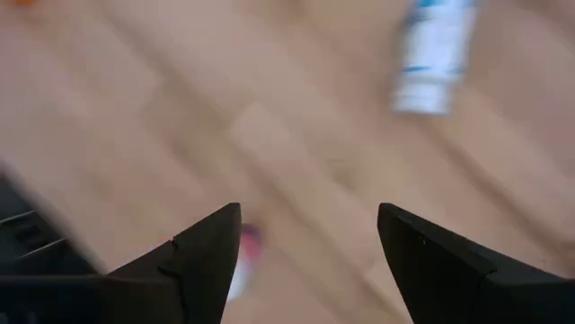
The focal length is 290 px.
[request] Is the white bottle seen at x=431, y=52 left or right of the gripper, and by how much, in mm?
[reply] right: 92
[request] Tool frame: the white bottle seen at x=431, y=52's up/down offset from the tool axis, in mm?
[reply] up: 57
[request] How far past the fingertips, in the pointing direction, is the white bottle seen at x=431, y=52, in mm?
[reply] 122
